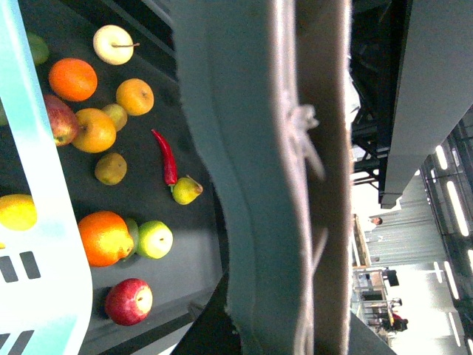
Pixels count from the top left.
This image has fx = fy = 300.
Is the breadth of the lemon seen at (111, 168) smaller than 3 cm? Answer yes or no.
no

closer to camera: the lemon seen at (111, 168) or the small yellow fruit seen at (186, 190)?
the lemon

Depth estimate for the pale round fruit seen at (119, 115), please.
roughly 60.1 cm

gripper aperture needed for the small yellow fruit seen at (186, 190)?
roughly 7.1 cm

